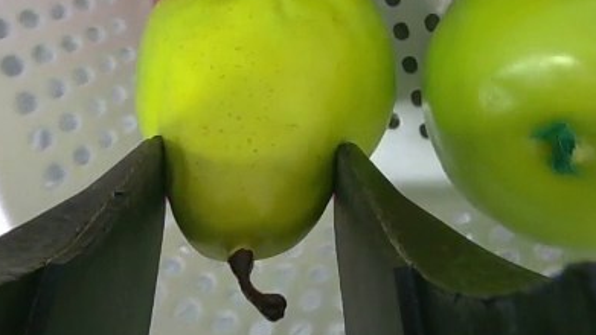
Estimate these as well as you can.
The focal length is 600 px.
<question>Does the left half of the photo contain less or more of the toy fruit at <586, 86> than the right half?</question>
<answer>Less</answer>
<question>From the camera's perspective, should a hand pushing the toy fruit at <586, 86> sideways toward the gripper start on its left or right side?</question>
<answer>Right</answer>
